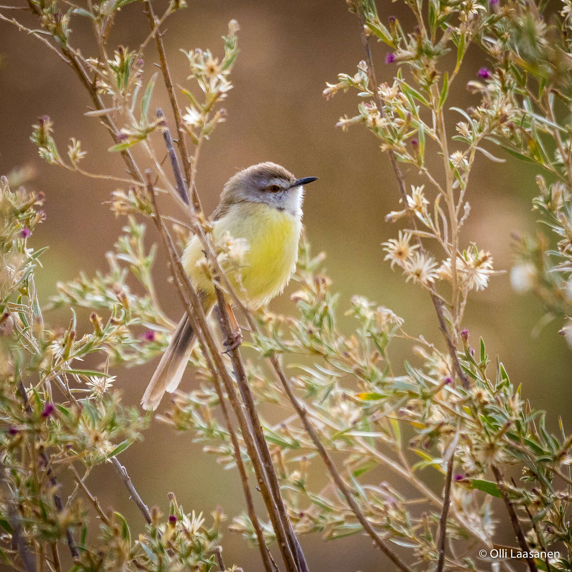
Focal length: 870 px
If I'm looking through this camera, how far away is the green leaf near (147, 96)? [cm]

34.6 cm.

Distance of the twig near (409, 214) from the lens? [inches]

14.0 in.

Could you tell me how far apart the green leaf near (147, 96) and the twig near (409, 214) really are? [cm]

11.6 cm.

